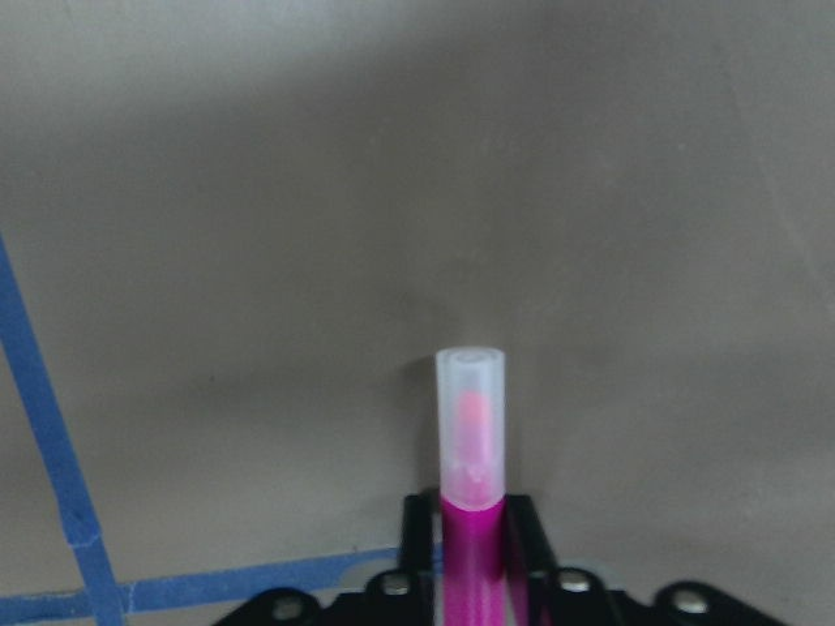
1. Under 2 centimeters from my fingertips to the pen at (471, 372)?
No
